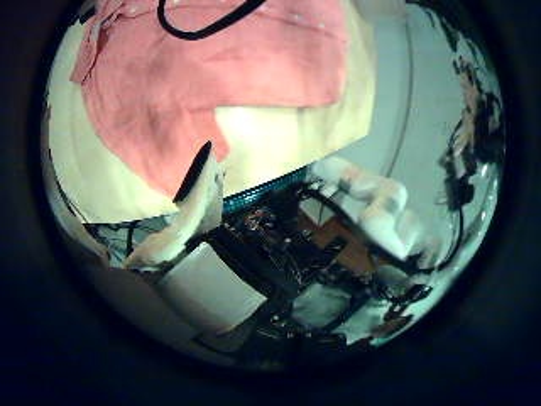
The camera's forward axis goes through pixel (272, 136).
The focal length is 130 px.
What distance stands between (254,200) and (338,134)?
1.137 feet

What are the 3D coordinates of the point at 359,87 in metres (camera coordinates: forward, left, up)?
(0.395, -0.319, 0.184)

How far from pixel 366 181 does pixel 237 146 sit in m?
0.34

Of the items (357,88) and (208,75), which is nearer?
(208,75)

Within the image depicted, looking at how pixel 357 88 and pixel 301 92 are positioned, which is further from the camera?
pixel 357 88

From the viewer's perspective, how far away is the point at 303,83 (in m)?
0.27

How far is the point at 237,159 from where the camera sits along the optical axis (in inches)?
9.56

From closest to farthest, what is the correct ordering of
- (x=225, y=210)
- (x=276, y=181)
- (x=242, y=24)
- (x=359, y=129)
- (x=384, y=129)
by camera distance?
1. (x=242, y=24)
2. (x=225, y=210)
3. (x=276, y=181)
4. (x=359, y=129)
5. (x=384, y=129)

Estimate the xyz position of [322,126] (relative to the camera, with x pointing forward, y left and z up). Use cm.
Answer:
(34.1, -13.8, 3.1)

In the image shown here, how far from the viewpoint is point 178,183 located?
0.597ft

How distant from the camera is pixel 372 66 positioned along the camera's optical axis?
42.4 centimetres

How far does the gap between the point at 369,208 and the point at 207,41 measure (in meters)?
0.46

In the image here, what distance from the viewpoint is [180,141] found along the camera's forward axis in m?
0.17

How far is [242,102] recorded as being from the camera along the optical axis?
0.20 m

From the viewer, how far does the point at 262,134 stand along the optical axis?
0.834 ft

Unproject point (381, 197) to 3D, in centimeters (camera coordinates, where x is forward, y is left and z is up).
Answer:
(22.6, -25.9, -14.3)

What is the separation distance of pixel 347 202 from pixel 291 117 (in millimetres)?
1497

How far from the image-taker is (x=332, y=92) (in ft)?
1.04

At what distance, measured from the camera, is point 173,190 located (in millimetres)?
178

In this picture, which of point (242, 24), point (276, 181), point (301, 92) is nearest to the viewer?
point (242, 24)

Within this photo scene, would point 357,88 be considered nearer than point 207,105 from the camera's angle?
No

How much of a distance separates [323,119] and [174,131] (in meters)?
0.34

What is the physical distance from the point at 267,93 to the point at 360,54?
41.8 cm
